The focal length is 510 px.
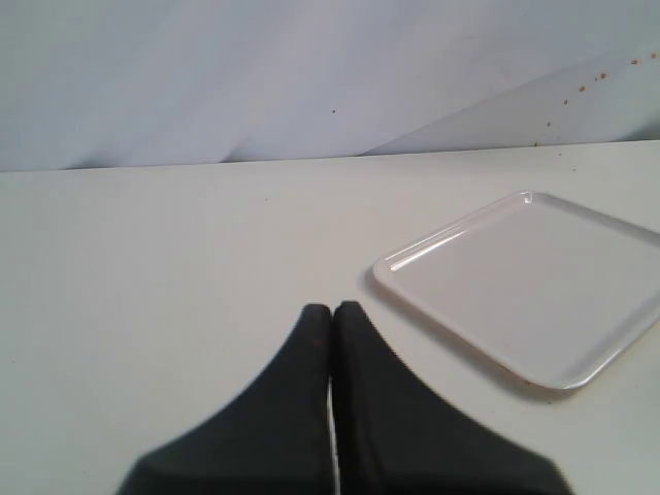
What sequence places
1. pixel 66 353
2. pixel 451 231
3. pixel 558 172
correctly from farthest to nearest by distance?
pixel 558 172, pixel 451 231, pixel 66 353

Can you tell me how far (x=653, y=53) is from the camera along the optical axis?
24.74 inches

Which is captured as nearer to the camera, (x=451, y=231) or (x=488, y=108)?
(x=451, y=231)

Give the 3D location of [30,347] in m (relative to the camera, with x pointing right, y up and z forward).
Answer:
(-0.227, -0.093, 0.391)

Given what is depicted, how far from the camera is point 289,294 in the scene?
431 millimetres

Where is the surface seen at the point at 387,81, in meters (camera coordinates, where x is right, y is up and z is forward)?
(0.074, 0.179, 0.639)

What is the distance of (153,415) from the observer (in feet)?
1.079

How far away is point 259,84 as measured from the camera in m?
0.637

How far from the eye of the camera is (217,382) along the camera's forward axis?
0.350m

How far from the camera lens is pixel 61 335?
1.315ft

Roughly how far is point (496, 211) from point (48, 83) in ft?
1.809

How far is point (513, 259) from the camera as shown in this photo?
0.460m

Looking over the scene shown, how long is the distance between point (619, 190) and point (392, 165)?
25.8 cm

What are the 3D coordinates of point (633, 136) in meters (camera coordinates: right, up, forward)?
(0.410, 0.118, 0.689)

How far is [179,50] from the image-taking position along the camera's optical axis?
611mm

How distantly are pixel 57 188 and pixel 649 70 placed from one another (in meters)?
0.755

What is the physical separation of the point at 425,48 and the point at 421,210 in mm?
211

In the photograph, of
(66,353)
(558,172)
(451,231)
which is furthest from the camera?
(558,172)

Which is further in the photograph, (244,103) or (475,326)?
(244,103)

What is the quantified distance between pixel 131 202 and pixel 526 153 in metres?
0.500

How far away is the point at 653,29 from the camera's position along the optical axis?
2.011ft

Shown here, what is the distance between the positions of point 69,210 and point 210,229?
18.2 centimetres
